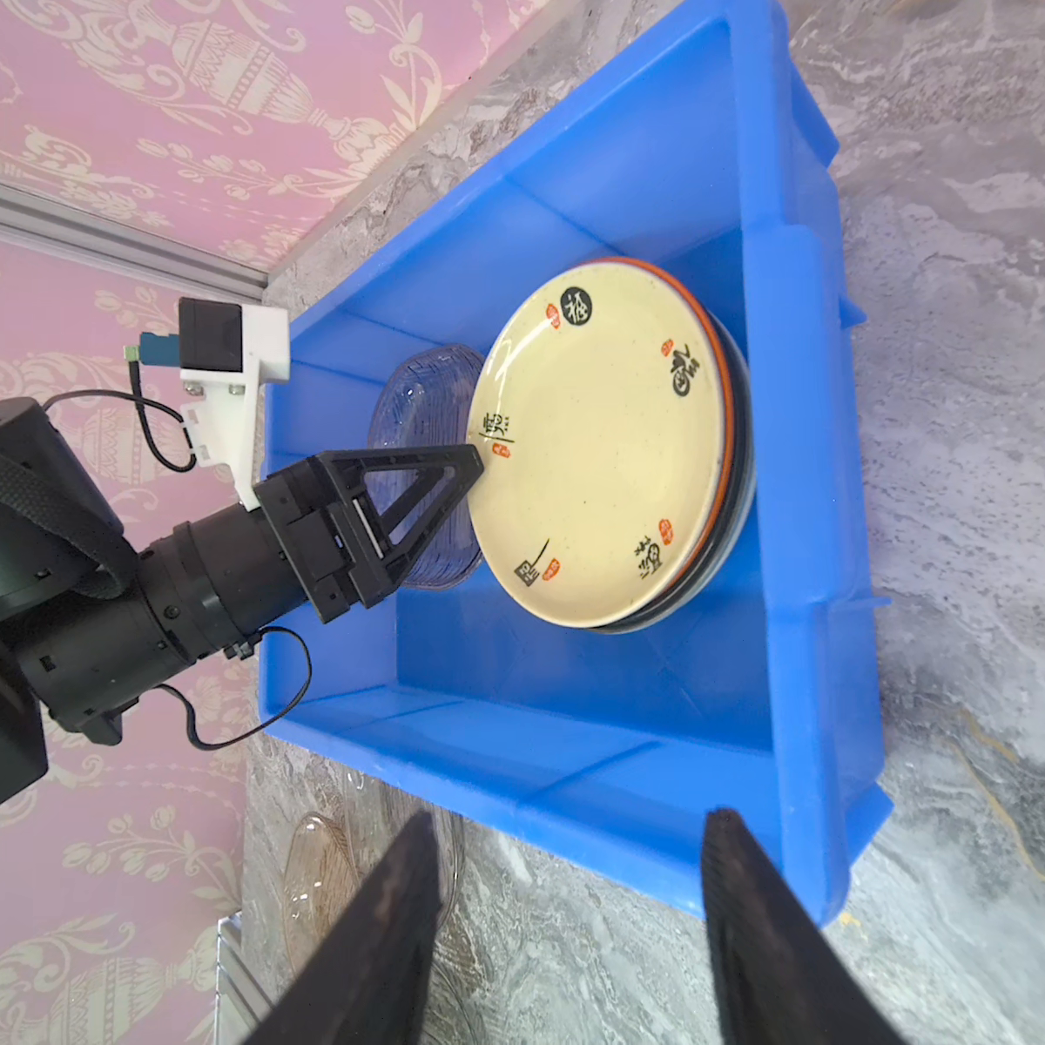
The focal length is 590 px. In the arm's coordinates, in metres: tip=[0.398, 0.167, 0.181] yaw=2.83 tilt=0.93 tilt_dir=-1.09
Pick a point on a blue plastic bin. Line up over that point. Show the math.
Blue plastic bin: pixel (583, 738)
Where the gripper would land: (863, 720)
Offset right in the picture ≈ -0.126 m
Offset up in the picture ≈ -0.024 m
Picture right, in the arm's axes = (cos(yaw), sin(yaw)) = (cos(2.83), sin(2.83)) = (-0.952, 0.307)
Picture up, in the arm's axes = (-sin(yaw), cos(yaw)) = (-0.307, -0.952)
Move = offset right × picture right + offset up × picture up = -0.126 × (-0.952, 0.307) + (-0.024) × (-0.307, -0.952) = (0.127, -0.016) m
Goal = tip + move = (0.398, 0.167) + (0.127, -0.016) = (0.525, 0.151) m
Distance to move = √(0.127² + (-0.016)²) = 0.128 m
Already lined up (within 0.02 m)? 0.128 ≥ 0.02, so no
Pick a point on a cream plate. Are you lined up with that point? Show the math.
Cream plate: pixel (600, 407)
Where the gripper would land: (863, 720)
Offset right in the picture ≈ -0.102 m
Offset up in the picture ≈ 0.120 m
Picture right, in the arm's axes = (cos(yaw), sin(yaw)) = (cos(2.83), sin(2.83)) = (-0.952, 0.307)
Picture up, in the arm's axes = (-sin(yaw), cos(yaw)) = (-0.307, -0.952)
Move = offset right × picture right + offset up × picture up = -0.102 × (-0.952, 0.307) + 0.120 × (-0.307, -0.952) = (0.060, -0.146) m
Goal = tip + move = (0.398, 0.167) + (0.060, -0.146) = (0.458, 0.021) m
Distance to move = √(0.060² + (-0.146)²) = 0.158 m
Lined up (within 0.02 m)? 0.158 ≥ 0.02, so no
